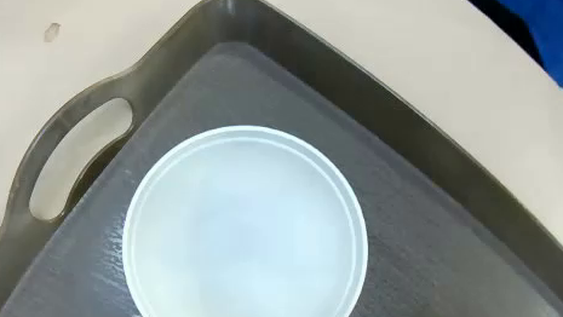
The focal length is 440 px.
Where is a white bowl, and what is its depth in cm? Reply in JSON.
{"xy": [245, 246], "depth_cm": 24.2}
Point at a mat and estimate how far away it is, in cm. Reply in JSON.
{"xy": [464, 269], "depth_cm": 27.0}
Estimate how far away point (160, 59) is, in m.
0.245
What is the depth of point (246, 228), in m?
0.243
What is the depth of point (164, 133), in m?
0.256
